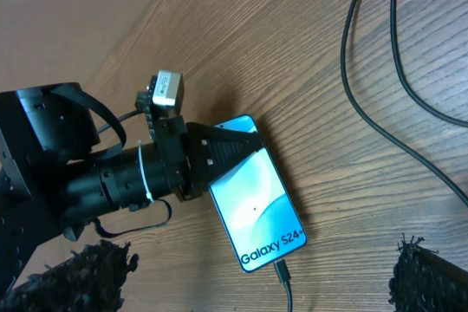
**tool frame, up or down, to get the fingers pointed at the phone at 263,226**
Down.

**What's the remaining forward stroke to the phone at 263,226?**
16 centimeters.

